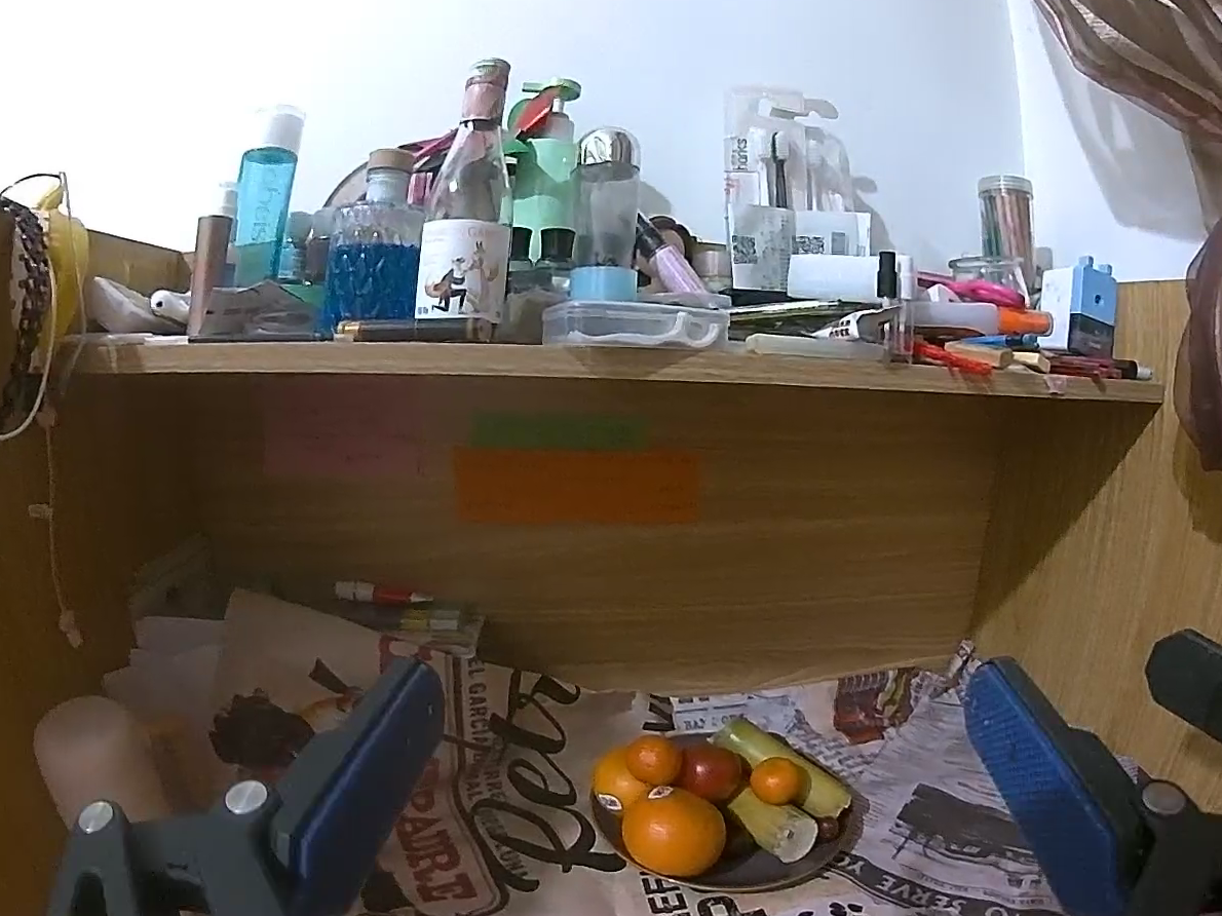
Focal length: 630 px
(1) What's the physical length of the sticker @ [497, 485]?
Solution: ~0.208 m.
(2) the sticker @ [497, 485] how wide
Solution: ~0.061 m.
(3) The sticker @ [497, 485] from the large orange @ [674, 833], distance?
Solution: ~0.307 m.
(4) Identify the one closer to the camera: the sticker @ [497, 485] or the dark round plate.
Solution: The dark round plate.
